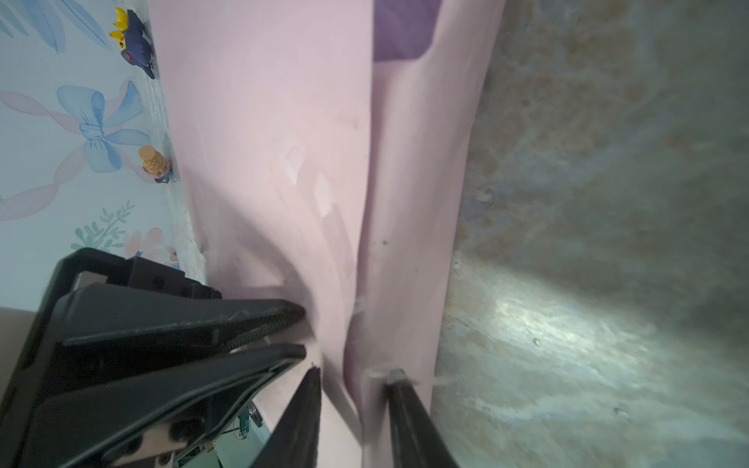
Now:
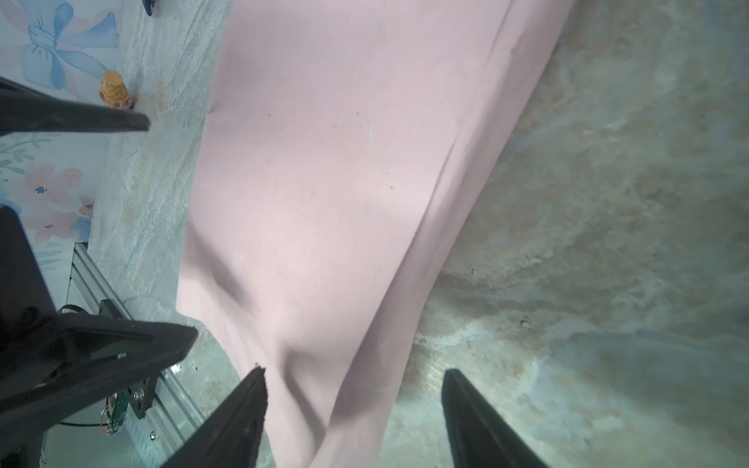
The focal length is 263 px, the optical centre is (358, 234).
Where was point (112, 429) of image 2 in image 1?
[243, 436]
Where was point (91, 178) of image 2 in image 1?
[168, 231]
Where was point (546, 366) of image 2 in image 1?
[662, 466]
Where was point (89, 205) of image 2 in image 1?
[174, 252]
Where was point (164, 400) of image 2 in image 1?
hidden
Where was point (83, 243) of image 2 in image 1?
hidden
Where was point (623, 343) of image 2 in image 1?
out of view
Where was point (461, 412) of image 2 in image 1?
on the gripper
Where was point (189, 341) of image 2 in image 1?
moved
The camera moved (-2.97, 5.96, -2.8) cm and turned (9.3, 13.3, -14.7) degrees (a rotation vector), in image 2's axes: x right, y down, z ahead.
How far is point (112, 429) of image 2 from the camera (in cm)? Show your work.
In image 1: (243, 436)
Lens distortion: small, but non-square pixels can throw off triangulation
Estimated depth ≈ 35.6 cm
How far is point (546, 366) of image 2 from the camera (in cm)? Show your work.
In image 1: (662, 466)
Lens distortion: small, but non-square pixels can throw off triangulation
Estimated depth ≈ 13.0 cm
